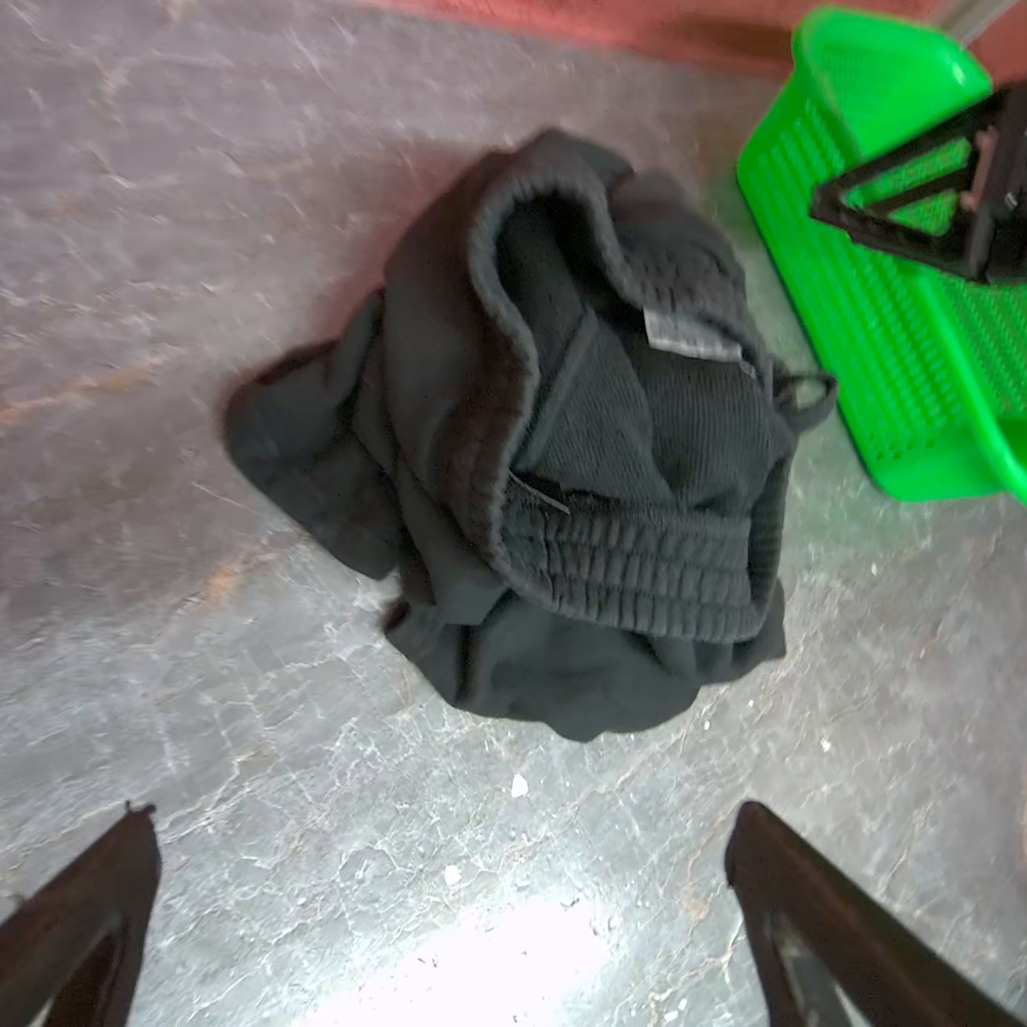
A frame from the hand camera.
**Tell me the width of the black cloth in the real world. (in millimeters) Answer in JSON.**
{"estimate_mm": 267}

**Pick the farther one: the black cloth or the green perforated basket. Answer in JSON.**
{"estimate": "green perforated basket"}

